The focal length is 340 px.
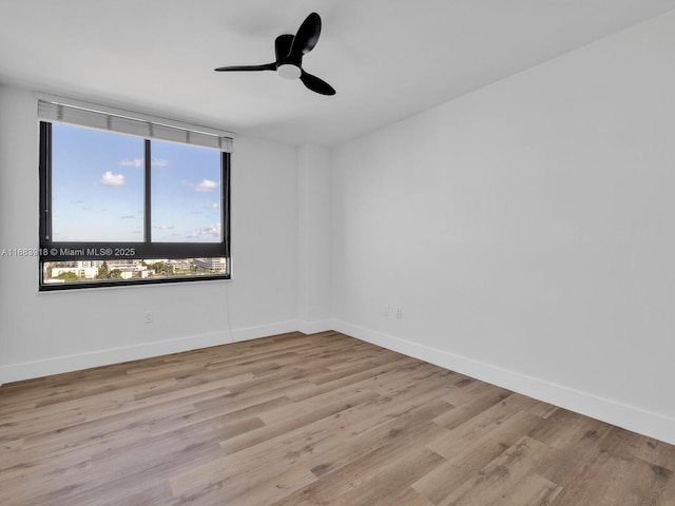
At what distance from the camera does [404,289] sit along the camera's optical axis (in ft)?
11.8

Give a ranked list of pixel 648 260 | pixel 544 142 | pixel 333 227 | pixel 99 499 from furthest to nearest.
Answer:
pixel 333 227 > pixel 544 142 > pixel 648 260 > pixel 99 499

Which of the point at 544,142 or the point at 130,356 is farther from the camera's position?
the point at 130,356

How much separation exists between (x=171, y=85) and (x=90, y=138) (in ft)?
3.78

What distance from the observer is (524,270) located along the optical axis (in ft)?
8.56

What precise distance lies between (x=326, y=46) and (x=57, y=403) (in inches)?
125

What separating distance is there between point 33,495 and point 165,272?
2410 millimetres

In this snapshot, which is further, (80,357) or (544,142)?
(80,357)

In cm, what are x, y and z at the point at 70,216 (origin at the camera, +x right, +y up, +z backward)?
(-250, 34, -316)

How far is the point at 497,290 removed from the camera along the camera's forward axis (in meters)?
2.79

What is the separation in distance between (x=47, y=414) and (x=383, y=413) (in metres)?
2.27

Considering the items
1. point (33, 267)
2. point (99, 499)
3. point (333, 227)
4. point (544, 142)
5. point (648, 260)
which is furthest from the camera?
point (333, 227)

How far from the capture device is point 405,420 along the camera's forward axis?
2.22 metres

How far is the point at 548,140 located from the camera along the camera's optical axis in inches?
97.0

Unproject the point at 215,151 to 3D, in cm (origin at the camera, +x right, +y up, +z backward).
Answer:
(-145, 121, -402)

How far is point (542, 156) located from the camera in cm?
250

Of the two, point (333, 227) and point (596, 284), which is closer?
point (596, 284)

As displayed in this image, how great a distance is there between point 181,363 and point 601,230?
365cm

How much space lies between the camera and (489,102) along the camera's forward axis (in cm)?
282

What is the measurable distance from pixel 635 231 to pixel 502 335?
1.16 meters

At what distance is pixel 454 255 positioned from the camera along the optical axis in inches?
123

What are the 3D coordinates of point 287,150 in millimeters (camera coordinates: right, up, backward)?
(-662, 1359, -4469)

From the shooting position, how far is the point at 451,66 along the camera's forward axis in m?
2.53
